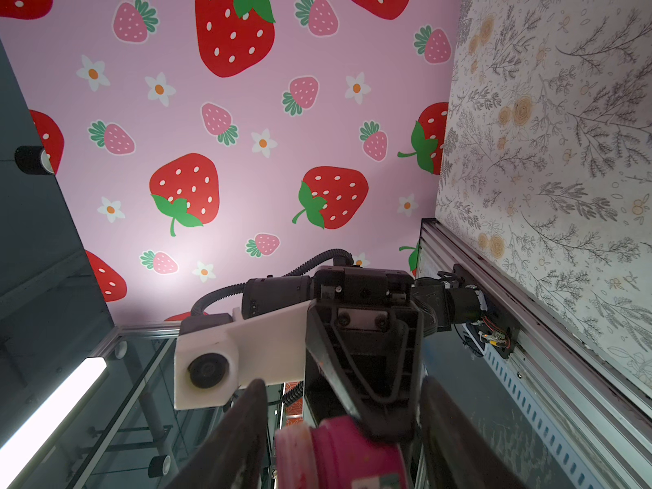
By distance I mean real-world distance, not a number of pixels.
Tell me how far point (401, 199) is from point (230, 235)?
0.489 metres

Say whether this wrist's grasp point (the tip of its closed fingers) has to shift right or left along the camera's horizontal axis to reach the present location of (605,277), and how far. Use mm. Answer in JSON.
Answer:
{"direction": "right", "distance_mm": 302}

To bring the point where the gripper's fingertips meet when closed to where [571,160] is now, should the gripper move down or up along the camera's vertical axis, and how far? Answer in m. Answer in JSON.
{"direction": "up", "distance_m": 0.145}

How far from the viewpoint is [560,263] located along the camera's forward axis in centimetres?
34.0

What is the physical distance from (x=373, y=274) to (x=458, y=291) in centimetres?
39.5

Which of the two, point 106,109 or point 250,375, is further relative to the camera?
point 106,109

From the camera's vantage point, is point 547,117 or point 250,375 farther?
point 547,117

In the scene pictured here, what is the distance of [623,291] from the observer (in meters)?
0.267

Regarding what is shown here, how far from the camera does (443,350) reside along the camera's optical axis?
680mm

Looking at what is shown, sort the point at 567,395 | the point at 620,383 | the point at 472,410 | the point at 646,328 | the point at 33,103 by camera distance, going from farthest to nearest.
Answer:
the point at 33,103, the point at 472,410, the point at 567,395, the point at 620,383, the point at 646,328

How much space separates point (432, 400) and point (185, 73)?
0.759m

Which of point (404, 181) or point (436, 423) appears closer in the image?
point (436, 423)

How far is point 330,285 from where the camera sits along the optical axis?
178 mm

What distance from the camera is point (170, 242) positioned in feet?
2.542

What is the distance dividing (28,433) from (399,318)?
32.14 inches

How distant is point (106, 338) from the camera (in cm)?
86.3

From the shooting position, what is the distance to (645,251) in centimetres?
24.6

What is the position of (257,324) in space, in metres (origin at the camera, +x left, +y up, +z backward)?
(0.042, -0.046, -0.172)

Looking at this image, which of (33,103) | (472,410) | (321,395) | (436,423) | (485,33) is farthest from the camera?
(33,103)

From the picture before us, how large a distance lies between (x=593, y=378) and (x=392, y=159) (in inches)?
22.08

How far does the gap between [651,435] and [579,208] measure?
8.75 inches

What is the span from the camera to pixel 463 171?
0.561 meters

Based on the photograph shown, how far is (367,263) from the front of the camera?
2.726 ft

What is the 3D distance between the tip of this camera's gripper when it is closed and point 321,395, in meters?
0.077

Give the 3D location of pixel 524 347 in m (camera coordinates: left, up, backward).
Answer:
(-0.307, -0.148, -0.406)

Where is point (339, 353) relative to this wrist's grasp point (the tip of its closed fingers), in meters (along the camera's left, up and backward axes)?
(0.000, 0.002, -0.031)

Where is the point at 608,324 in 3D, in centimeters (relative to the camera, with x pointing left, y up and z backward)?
(-31.0, -8.2, -28.3)
